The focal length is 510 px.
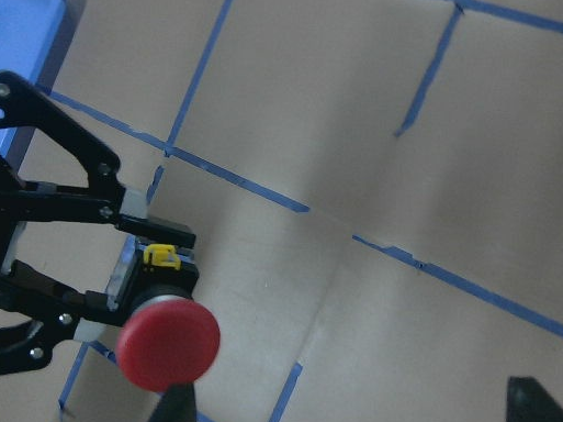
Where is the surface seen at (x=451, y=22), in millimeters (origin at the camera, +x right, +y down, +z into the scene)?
(159, -176, 468)

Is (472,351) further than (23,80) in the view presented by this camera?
Yes

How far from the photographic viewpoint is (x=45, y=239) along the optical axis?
25.26 inches

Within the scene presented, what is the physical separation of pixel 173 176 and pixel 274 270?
16.1 cm

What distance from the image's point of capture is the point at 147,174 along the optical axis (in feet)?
1.93

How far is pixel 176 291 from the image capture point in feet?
0.68

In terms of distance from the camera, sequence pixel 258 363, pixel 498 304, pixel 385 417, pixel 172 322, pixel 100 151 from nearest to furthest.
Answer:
pixel 172 322
pixel 100 151
pixel 498 304
pixel 385 417
pixel 258 363

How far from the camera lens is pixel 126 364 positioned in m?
0.19

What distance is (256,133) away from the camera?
0.54m

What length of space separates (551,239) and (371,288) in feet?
0.53

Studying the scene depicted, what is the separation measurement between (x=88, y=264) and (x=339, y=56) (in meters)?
0.37

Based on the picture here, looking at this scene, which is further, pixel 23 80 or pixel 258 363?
pixel 258 363

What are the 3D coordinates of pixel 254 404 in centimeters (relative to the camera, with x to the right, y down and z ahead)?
(-2.7, 19.2, 51.0)

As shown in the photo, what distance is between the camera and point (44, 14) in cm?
68.0

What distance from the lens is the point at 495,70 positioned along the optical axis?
1.473 feet

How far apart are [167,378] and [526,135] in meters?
0.37

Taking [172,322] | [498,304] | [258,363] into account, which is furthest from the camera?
[258,363]

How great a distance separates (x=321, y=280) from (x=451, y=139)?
0.594ft

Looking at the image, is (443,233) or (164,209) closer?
(443,233)

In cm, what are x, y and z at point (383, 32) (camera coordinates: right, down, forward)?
(10.0, -17.5, 49.4)

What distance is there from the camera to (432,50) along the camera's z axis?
473 mm

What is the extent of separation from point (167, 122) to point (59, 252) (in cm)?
20.8

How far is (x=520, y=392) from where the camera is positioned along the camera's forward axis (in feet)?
0.43
